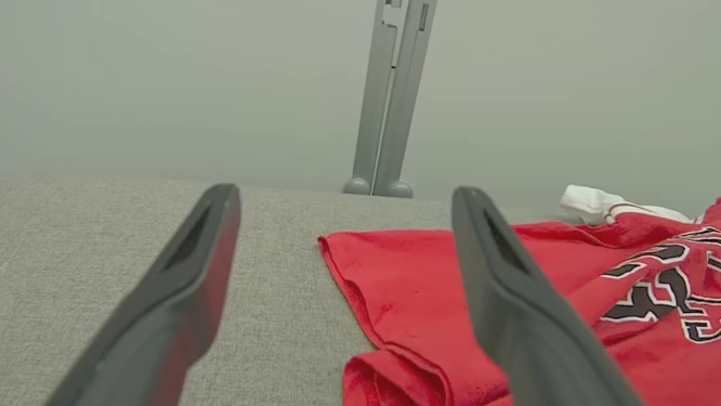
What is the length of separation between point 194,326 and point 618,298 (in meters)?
0.304

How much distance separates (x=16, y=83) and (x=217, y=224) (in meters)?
0.761

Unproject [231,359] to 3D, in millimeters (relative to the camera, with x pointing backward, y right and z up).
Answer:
(-279, -68, -83)

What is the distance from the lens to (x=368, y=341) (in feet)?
1.006

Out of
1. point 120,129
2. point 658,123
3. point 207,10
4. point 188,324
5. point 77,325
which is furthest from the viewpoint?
point 658,123

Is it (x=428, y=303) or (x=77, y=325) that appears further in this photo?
(x=428, y=303)

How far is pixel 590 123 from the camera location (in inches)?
31.31

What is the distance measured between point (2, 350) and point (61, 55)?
1.765 feet

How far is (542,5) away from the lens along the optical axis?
2.312 feet

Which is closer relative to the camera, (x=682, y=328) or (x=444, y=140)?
(x=682, y=328)

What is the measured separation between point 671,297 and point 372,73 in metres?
0.480

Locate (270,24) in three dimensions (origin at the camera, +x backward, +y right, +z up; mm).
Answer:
(-682, -119, 237)

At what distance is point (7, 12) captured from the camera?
63.9 cm

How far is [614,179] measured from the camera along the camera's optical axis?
0.843 metres

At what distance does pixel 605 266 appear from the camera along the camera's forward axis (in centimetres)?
41.4

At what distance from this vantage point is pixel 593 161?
32.55 inches

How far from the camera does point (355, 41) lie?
0.705m

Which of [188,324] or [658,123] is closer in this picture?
[188,324]

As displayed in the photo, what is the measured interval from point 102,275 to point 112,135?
47.4 cm

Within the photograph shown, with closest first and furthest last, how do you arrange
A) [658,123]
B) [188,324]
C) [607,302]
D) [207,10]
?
[188,324], [607,302], [207,10], [658,123]

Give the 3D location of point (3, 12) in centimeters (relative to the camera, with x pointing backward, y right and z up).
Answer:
(-63.9, -46.2, 24.7)

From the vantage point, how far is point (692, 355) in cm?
32.7

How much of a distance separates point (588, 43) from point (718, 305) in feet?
1.501
